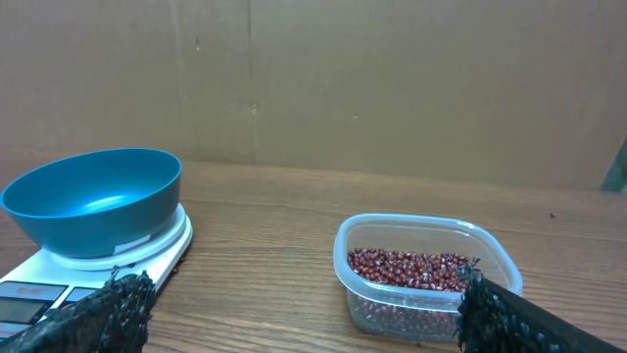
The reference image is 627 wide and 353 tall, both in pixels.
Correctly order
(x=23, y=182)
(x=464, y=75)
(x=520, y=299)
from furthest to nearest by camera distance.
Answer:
(x=464, y=75) → (x=23, y=182) → (x=520, y=299)

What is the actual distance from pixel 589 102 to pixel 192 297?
2.198 ft

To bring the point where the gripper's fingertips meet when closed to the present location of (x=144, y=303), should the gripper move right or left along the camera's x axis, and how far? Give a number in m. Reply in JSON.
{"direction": "left", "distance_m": 0.047}

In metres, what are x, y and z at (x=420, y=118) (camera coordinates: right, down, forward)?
(0.199, -0.102, 0.574)

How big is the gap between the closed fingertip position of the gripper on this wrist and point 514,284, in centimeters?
23.6

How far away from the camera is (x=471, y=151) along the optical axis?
588mm

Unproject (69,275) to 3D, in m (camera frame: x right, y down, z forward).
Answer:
(-0.245, 0.102, 0.320)

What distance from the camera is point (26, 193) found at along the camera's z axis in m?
0.34

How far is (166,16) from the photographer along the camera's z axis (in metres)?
0.55

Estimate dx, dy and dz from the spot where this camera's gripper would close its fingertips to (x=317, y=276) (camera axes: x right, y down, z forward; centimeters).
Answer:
(0.8, 8.0, 26.7)

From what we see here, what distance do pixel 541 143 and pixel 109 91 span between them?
0.82 m

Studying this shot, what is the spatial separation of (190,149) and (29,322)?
418 mm

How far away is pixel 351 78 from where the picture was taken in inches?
22.06

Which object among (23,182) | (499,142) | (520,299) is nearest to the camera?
(520,299)

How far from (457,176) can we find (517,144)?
11.6 centimetres

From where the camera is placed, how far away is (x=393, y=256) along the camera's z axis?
332 mm

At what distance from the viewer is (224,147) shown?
2.111 feet

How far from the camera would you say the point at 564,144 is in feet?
1.85

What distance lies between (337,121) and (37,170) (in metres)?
0.44

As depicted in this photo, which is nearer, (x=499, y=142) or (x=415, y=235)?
(x=415, y=235)

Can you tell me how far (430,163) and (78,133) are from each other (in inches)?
28.59

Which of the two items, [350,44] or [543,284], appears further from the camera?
[350,44]

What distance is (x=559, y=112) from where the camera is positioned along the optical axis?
54.1 centimetres

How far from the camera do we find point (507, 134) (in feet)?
1.86

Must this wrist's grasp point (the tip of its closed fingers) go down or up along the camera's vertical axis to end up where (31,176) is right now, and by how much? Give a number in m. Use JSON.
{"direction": "up", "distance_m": 0.034}

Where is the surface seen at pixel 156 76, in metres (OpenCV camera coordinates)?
(-0.292, -0.185, 0.600)
